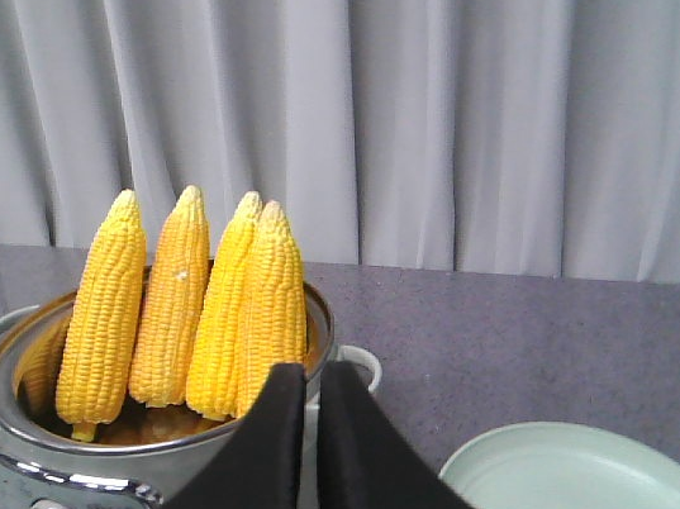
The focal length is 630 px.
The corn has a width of 45 millimeters.
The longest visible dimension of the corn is 182 millimeters.
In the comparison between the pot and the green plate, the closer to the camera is the pot.
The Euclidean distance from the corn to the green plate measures 333 millimeters.
